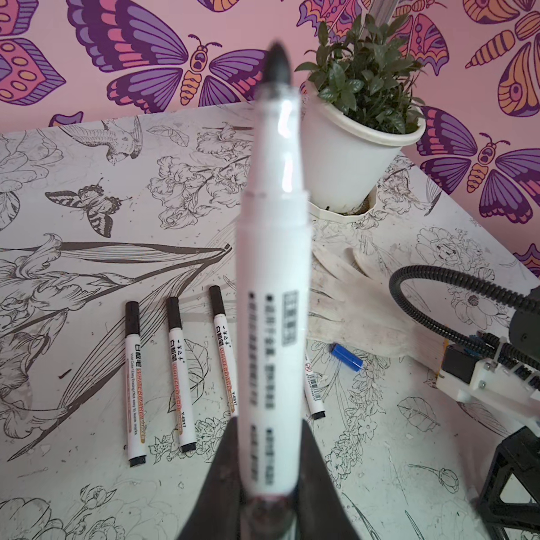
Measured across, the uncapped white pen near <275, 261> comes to 0.013 meters.
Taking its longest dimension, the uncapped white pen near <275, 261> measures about 0.081 meters.
